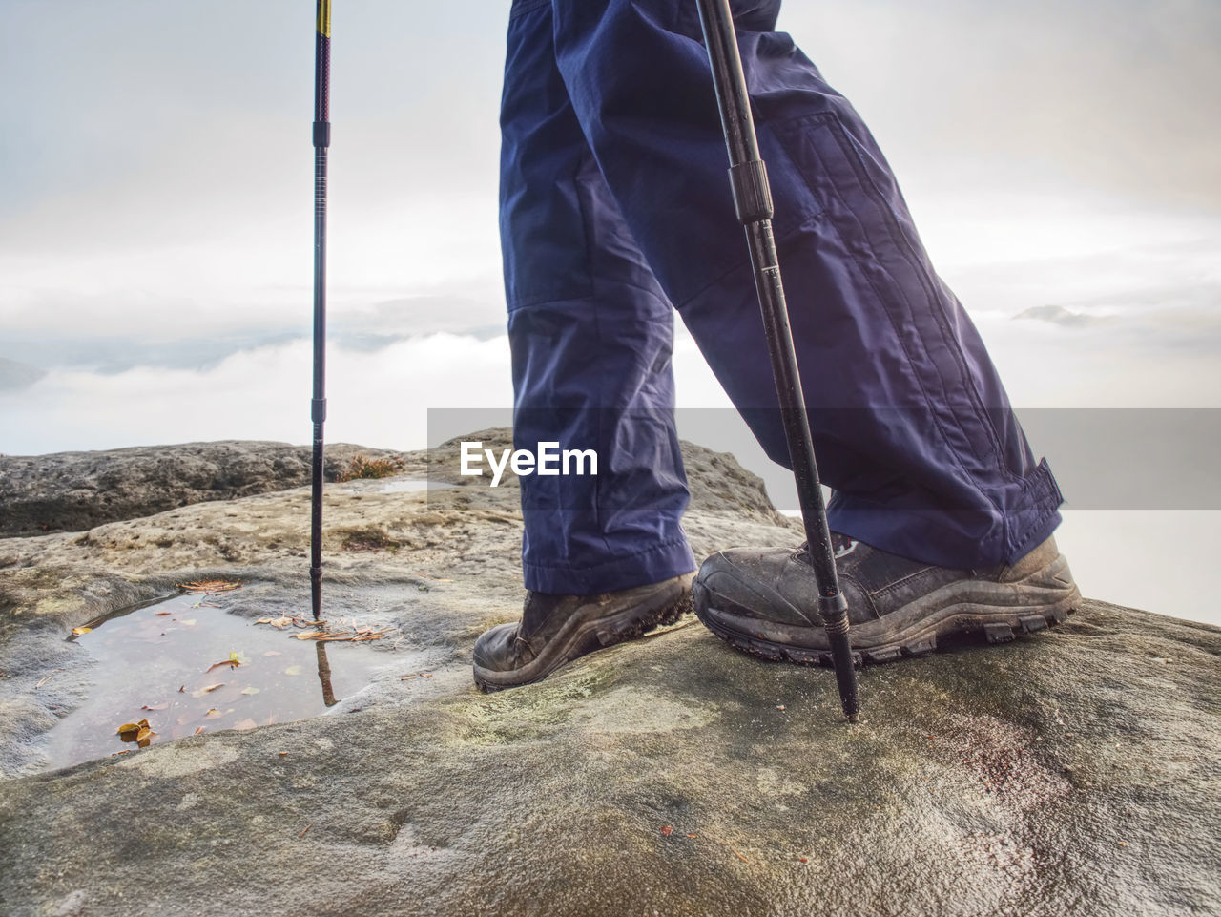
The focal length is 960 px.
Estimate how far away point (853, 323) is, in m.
0.707
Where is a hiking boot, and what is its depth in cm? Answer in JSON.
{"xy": [876, 598], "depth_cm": 74.6}
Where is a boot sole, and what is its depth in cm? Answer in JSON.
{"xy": [912, 621], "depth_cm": 74.1}
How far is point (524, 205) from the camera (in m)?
0.922
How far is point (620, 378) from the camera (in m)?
0.915
